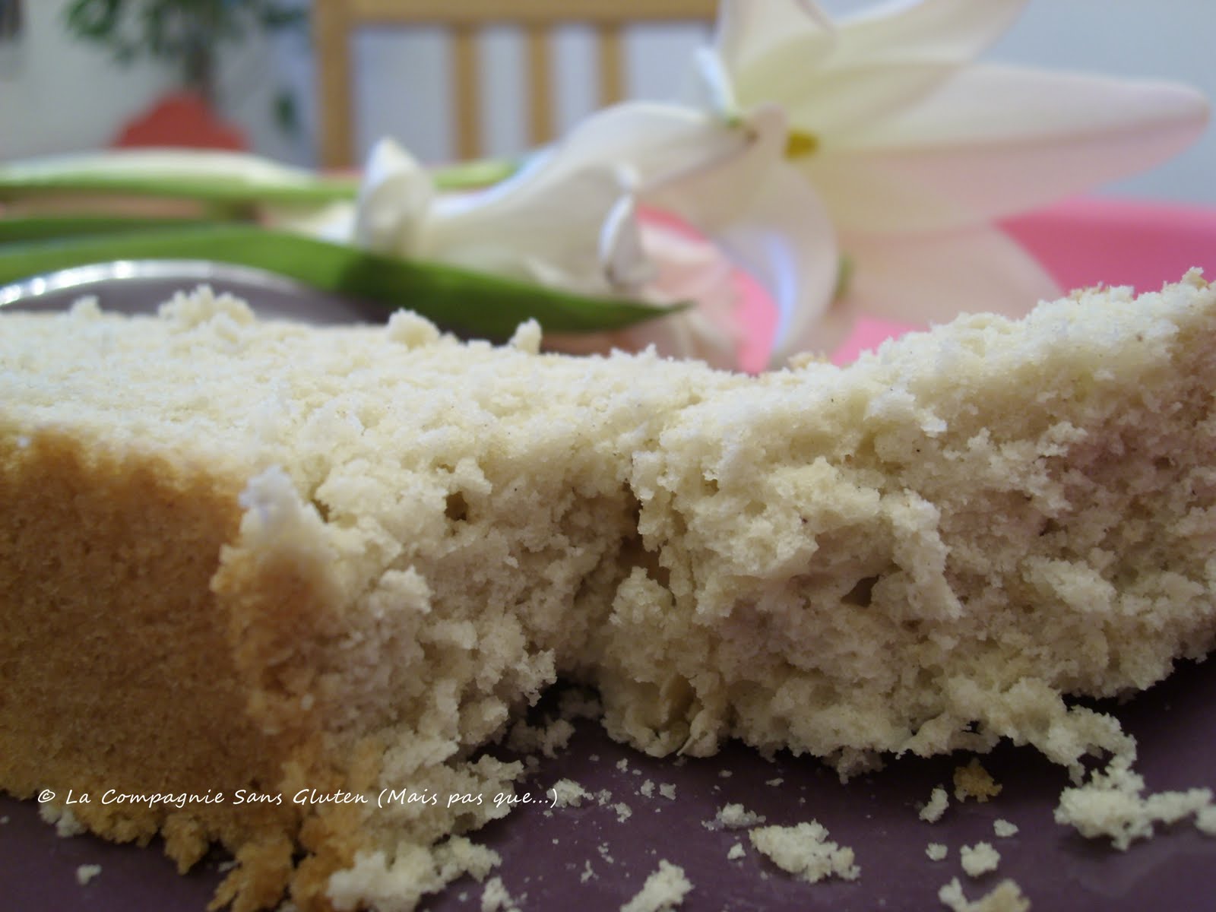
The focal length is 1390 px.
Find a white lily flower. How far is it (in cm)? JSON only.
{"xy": [608, 230], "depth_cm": 25.5}
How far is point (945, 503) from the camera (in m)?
0.181
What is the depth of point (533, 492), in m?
0.187
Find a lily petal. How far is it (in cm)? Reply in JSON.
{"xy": [540, 229], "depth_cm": 27.4}
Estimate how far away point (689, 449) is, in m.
0.183
